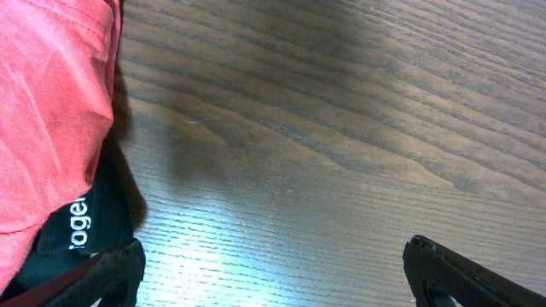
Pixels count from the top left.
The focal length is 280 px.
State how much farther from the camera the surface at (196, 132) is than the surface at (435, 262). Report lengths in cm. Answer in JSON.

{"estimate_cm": 9.0}

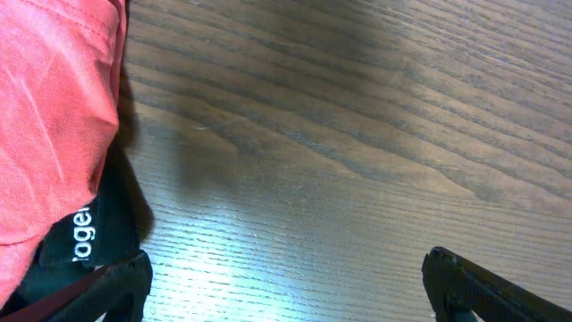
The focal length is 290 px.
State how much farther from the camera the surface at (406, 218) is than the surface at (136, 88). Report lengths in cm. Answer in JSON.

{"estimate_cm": 2.7}

